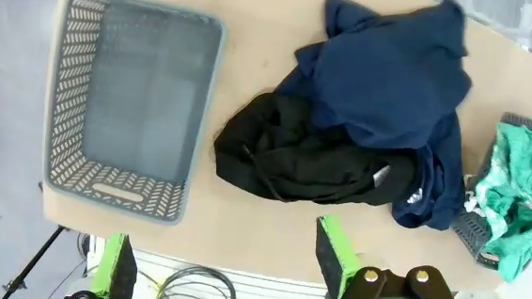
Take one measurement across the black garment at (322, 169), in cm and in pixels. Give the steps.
True size: about 29.5 cm
Endpoints: (227, 121), (388, 202)
Apparent size = sqrt((388 - 227)^2 + (202 - 121)^2) = 180 px
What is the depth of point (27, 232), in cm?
171.2
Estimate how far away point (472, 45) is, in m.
0.505
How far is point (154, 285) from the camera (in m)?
0.826
